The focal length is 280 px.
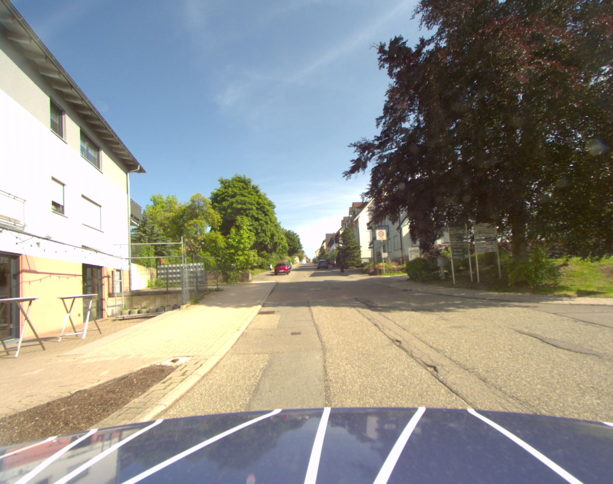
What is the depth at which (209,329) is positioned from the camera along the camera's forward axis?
716cm

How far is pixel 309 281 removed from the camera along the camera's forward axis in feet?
71.7

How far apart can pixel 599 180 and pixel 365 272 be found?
20654 millimetres

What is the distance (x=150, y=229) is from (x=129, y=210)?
4508mm

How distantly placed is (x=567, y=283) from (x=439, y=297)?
5.05 metres

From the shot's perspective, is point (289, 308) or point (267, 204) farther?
point (267, 204)

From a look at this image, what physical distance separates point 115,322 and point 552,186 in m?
17.8

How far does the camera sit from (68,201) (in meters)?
11.5

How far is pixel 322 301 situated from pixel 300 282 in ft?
32.6

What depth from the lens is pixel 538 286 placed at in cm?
1028

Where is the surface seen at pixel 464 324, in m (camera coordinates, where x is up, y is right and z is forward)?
(-1.99, 3.84, 6.34)

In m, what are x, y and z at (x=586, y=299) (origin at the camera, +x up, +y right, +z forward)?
(-1.93, 9.47, 8.61)

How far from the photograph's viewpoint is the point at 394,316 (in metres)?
7.57

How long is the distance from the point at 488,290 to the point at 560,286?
8.41 feet

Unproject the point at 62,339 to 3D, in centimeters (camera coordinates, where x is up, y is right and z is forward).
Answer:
(-301, -746, 895)

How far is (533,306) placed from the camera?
825 cm

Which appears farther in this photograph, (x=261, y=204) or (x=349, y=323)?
(x=261, y=204)

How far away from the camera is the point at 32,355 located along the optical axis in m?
6.63

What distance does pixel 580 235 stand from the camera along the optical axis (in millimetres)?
9533

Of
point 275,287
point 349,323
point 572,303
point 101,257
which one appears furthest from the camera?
point 275,287

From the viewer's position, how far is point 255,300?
12.3 m

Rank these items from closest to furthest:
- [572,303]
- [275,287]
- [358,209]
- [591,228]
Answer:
[572,303] < [591,228] < [275,287] < [358,209]

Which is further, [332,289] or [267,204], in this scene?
[267,204]
